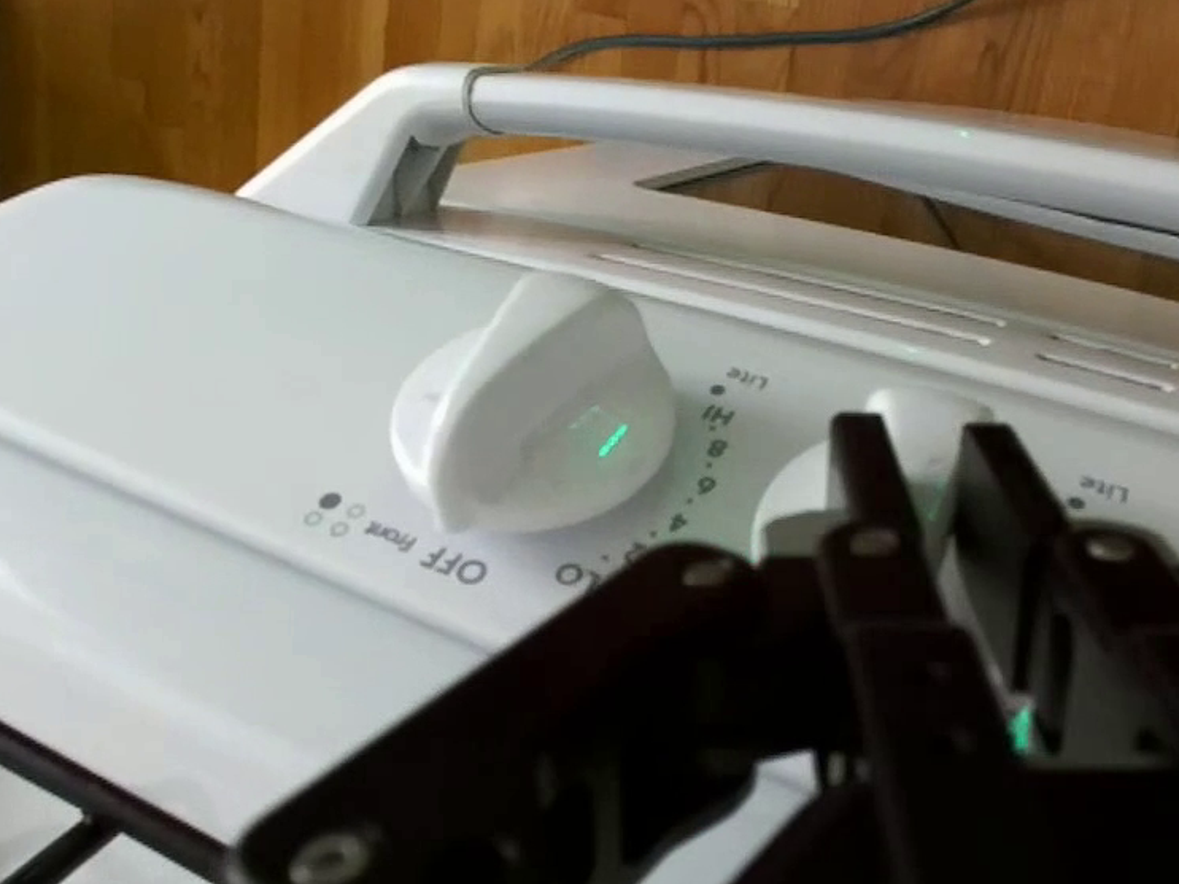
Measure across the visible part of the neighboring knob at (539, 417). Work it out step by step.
True span ≈ 5.1 cm
Opposite edges: (431, 508), (645, 330)
Span in pixels = sqrt((645 - 431)^2 + (508 - 330)^2) = 278 px
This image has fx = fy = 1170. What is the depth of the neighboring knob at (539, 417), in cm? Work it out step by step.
Distance = focal length * true span / span in pixels = 1170 * 5.1 / 278 = 21.5 cm
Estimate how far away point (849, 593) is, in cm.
11.8
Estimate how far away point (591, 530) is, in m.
0.203
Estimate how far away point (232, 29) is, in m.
1.375
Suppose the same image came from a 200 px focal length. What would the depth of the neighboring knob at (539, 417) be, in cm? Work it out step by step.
Distance = focal length * true span / span in pixels = 200 * 5.1 / 278 = 3.7 cm
